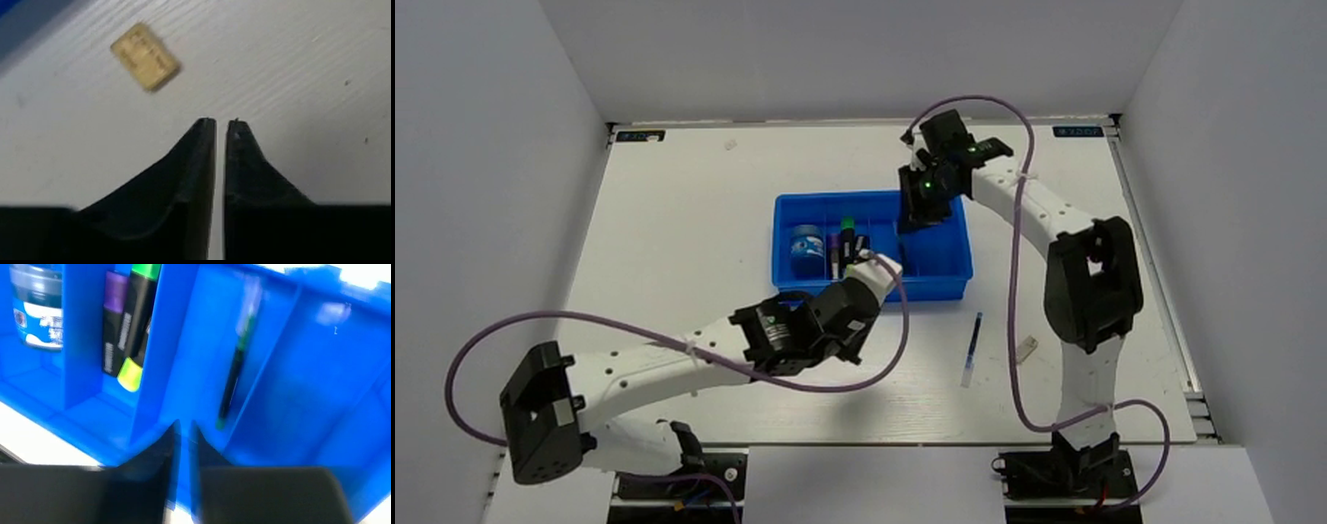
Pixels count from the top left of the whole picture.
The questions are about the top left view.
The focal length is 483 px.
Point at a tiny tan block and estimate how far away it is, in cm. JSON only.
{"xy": [146, 56], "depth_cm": 26.3}
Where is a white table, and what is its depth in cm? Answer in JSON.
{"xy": [346, 22], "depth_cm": 27.2}
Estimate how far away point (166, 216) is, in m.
0.075
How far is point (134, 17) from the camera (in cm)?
27.3
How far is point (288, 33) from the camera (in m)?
0.273
